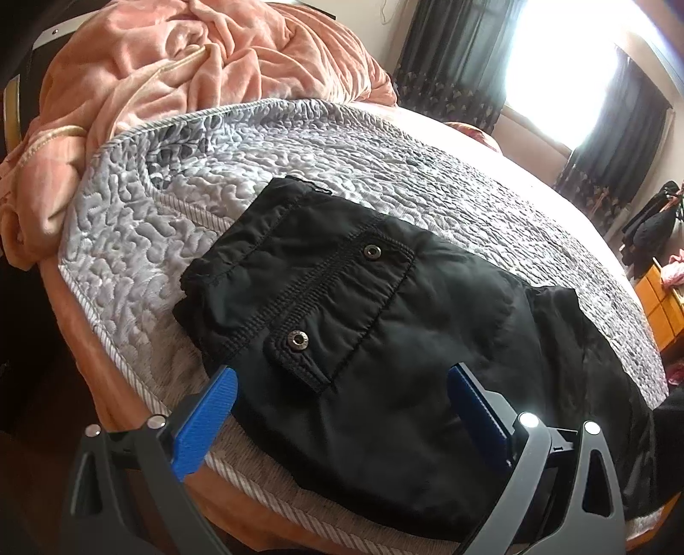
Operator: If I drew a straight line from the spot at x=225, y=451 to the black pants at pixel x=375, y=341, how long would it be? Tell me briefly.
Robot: It comes to 114 millimetres.
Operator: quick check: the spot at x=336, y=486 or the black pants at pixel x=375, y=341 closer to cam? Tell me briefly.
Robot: Looks like the spot at x=336, y=486.
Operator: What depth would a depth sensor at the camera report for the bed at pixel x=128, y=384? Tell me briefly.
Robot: The depth is 128 millimetres.
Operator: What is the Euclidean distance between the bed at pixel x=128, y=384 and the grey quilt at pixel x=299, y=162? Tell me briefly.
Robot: roughly 328 millimetres
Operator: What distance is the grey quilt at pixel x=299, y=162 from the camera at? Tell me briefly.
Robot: The camera is 331 millimetres from the grey quilt at pixel x=299, y=162.
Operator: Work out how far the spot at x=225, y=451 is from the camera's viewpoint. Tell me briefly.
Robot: I'd say 123 millimetres.
